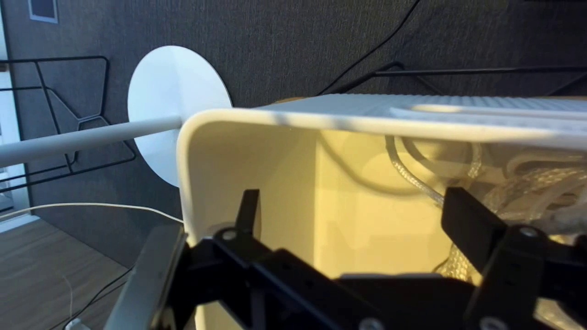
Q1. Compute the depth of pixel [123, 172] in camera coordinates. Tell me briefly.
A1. 63.1in.

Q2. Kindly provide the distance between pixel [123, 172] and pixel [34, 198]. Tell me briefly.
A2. Somewhere around 39.1in.

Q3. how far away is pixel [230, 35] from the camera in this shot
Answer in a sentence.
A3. It's 45.0in away.

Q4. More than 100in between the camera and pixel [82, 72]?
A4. no

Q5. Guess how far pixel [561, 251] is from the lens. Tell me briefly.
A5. 4.4in.

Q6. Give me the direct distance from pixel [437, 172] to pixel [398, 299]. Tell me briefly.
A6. roughly 6.9in

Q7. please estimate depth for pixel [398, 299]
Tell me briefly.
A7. Close to 3.4in.

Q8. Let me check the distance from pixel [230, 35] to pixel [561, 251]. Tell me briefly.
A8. Best guess: 46.1in.

